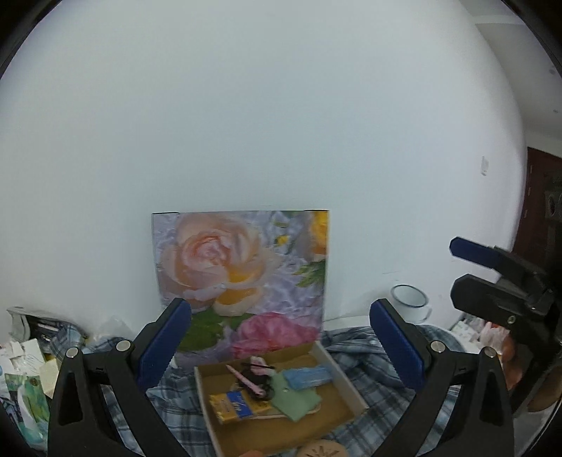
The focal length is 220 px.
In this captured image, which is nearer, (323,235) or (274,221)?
(274,221)

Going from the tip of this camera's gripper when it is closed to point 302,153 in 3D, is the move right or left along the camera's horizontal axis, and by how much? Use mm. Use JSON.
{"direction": "right", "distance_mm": 38}

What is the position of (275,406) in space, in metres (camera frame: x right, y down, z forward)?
(-0.008, 0.270, 0.267)

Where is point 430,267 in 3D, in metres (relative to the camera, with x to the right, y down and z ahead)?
(0.526, 0.106, 0.623)

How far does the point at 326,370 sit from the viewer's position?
1.092ft

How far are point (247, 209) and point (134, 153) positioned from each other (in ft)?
0.701

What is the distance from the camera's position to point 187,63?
238 millimetres

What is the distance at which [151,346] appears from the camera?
0.212 feet

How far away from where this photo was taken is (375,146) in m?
0.407

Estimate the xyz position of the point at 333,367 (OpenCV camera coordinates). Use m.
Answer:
(0.097, 0.239, 0.334)

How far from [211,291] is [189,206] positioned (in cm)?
14.0

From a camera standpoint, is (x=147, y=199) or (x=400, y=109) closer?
(x=147, y=199)

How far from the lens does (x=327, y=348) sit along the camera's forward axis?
1.307 ft

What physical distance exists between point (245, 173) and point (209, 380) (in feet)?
1.204

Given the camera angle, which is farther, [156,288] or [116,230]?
[156,288]

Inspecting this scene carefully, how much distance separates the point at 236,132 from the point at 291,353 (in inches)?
16.04

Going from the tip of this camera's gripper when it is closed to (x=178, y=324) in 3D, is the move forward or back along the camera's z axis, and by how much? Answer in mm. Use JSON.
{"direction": "back", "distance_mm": 41}

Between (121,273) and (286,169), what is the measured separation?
0.349m

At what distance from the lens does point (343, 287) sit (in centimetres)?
49.9

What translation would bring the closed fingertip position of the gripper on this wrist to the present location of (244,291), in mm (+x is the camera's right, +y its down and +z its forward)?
(-59, 56, 217)

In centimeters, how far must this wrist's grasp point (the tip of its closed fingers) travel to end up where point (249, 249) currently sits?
21.8

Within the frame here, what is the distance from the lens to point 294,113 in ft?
1.077

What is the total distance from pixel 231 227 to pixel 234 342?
20.7cm

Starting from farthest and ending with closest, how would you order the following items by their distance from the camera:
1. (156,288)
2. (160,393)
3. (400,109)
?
1. (400,109)
2. (156,288)
3. (160,393)

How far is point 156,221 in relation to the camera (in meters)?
0.294

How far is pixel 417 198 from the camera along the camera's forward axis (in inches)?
19.84

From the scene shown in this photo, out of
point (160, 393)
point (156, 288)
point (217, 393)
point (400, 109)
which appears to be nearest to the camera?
point (160, 393)
